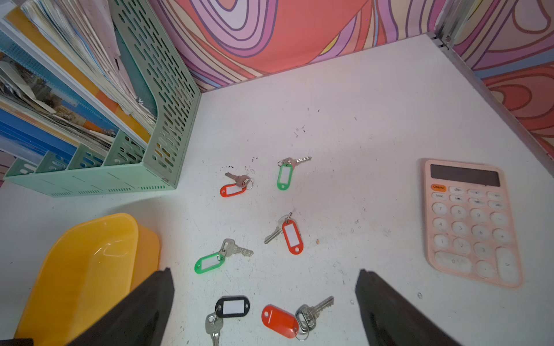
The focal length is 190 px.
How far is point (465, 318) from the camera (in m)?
0.22
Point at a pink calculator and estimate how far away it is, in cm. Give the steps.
Pixel: (472, 221)
Endpoints: (468, 163), (475, 280)
Apparent size = √((475 − 468)² + (280 − 163)²) = 117 px
Real size ≈ 14.4 cm
Depth = focal length × real size ÷ apparent size = 190 × 14.4 ÷ 117 = 23.4 cm
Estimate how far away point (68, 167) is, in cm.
35.0
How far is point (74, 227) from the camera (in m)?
0.31
